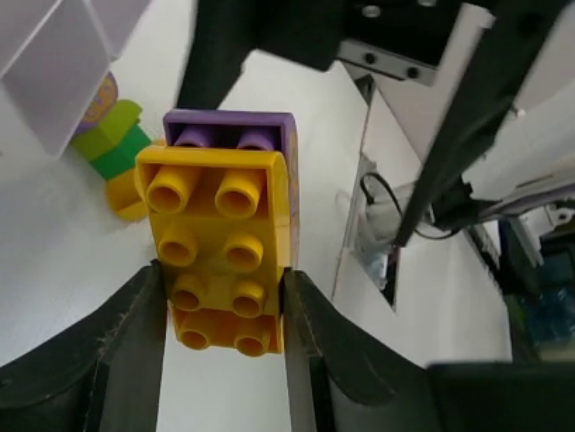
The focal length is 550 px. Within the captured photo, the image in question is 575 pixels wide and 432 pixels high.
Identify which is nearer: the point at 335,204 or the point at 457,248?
the point at 335,204

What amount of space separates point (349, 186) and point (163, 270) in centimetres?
62.3

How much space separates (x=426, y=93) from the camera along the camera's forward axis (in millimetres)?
951

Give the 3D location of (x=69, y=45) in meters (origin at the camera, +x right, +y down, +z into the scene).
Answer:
(-0.119, -0.093, 0.292)

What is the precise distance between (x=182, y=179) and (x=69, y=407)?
0.06 metres

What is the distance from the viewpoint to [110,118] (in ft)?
1.21

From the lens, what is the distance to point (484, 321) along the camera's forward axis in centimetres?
108.0

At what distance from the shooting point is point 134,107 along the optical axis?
393mm

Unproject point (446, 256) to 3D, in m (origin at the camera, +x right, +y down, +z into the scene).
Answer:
(0.284, 0.073, 1.011)

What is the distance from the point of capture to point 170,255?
0.14 m

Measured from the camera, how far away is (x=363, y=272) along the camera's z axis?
692 mm

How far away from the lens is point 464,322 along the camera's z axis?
0.97 metres

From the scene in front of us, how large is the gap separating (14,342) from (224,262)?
0.22 metres

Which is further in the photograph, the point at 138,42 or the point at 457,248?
the point at 457,248

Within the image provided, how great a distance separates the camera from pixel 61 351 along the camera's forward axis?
88 millimetres

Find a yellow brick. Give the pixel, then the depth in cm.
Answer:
(217, 245), 13.3 cm

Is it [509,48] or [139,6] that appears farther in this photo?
[139,6]

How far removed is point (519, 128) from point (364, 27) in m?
0.41
